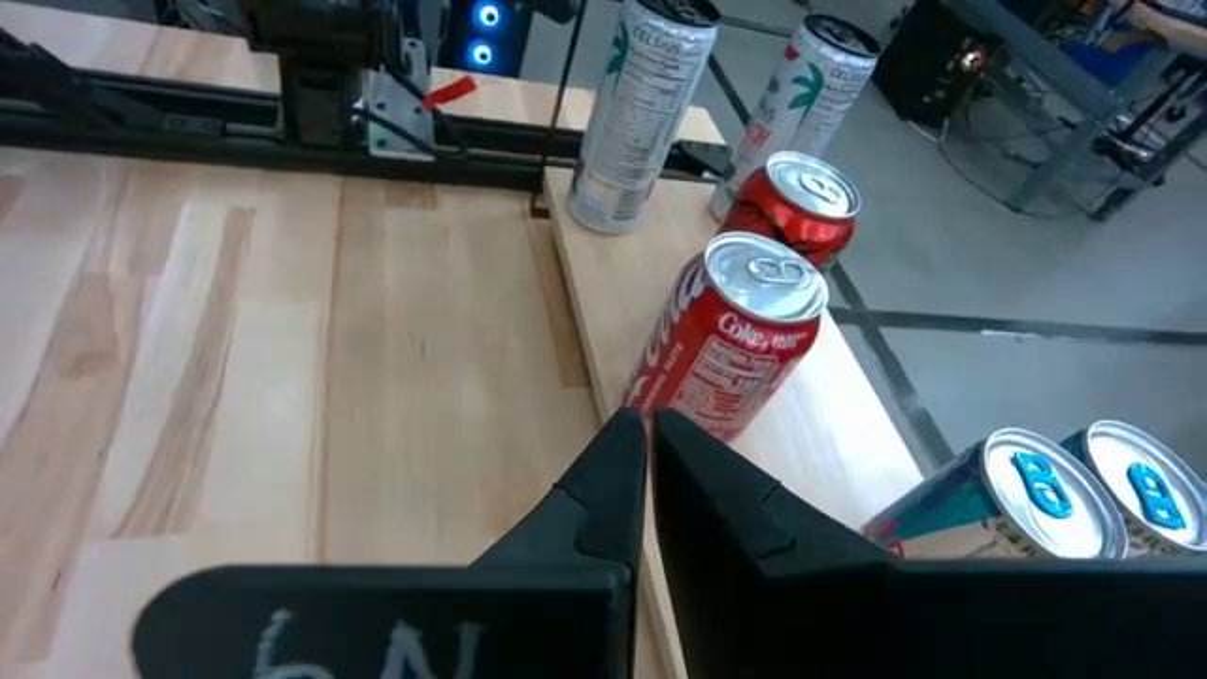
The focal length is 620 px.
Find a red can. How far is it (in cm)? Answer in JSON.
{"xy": [740, 321], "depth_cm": 24.5}
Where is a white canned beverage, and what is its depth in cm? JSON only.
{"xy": [664, 38], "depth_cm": 34.2}
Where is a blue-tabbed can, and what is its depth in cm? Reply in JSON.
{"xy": [1015, 502], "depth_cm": 20.1}
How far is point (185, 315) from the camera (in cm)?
36.0
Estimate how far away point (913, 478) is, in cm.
37.6
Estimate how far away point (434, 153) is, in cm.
49.0
